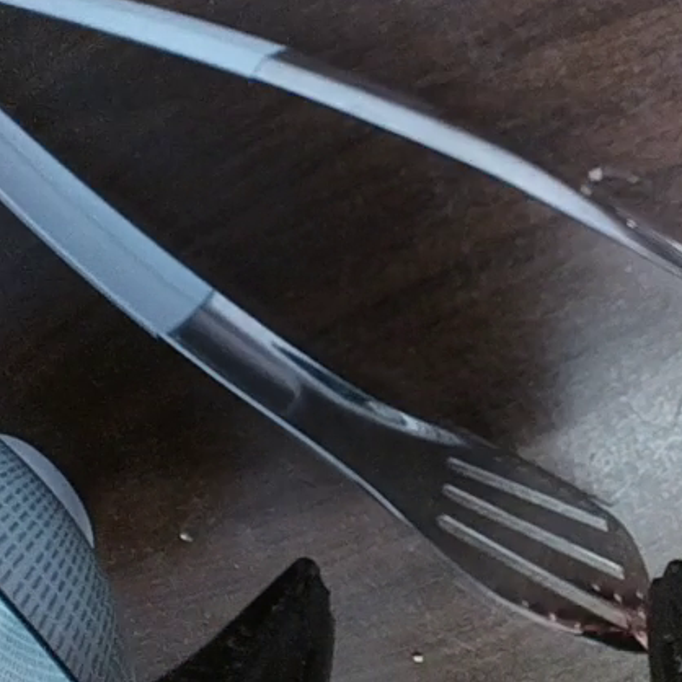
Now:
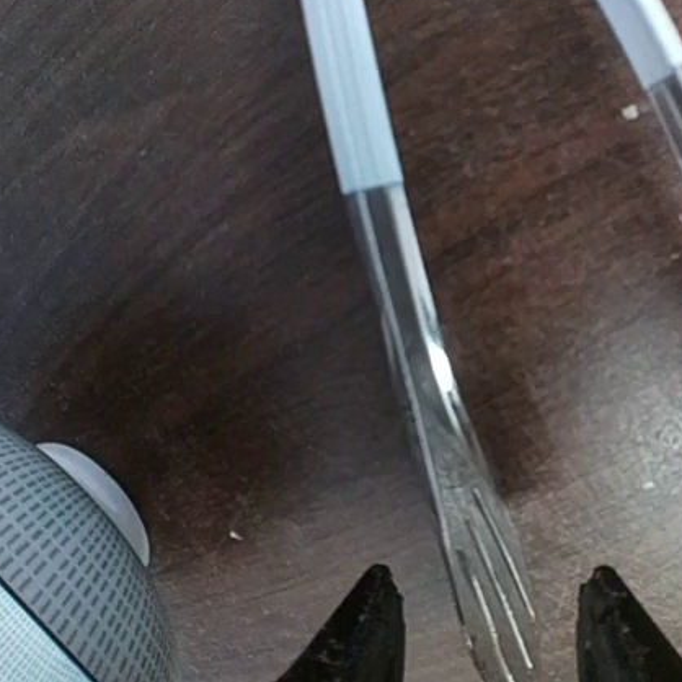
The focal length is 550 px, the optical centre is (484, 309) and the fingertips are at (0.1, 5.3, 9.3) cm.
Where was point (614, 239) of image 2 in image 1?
[569, 283]
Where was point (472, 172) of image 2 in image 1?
[453, 213]
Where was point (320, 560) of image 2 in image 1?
[270, 564]
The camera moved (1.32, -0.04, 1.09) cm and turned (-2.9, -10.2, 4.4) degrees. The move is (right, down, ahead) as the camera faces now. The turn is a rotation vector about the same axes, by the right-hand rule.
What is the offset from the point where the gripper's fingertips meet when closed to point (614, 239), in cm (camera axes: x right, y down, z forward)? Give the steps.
Same point in image 1: (569, 283)
Lens distortion: small
Without the rotation = (569, 283) rotated by (2.9, 10.2, -4.4) degrees = (670, 242)
Parallax in x = 670 - 614 = 56 px
Pixels from centre = 670 - 484 = 186 px
Depth = (focal length · move right - pixels from centre · move ahead) / parallax = (550 · 1.32 - 186 · 1.09) / 56 = (726 - 202.74) / 56 = 523.26 / 56 = 9.3 cm
Right of the camera = (x - centre x) · depth / focal length = (614 - 484) · 9.3 / 550 = 2.2 cm
Down from the camera = (y - centre y) · depth / focal length = (239 - 309) · 9.3 / 550 = -1.2 cm
From the fingertips = (right, down, depth) - fingertips = (2.2, -1.2, 9.3) - (0.1, 5.3, 9.3) = (2.1, -6.5, 0.0) cm
Between the fingers? no
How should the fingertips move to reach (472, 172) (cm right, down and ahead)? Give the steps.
Same point in image 1: (453, 213)
Lens distortion: small
Without the rotation = (453, 213) rotated by (2.9, 10.2, -4.4) degrees = (543, 182)
Parallax in x = 543 - 472 = 71 px
Pixels from centre = 543 - 484 = 59 px
Depth = (focal length · move right - pixels from centre · move ahead) / parallax = (550 · 1.32 - 59 · 1.09) / 71 = (726 - 64.31) / 71 = 661.69 / 71 = 9.3 cm
Right of the camera = (x - centre x) · depth / focal length = (472 - 484) · 9.3 / 550 = -0.2 cm
Down from the camera = (y - centre y) · depth / focal length = (172 - 309) · 9.3 / 550 = -2.3 cm
From the fingertips = (right, down, depth) - fingertips = (-0.2, -2.3, 9.3) - (0.1, 5.3, 9.3) = (-0.3, -7.6, 0.0) cm
Between the fingers? no
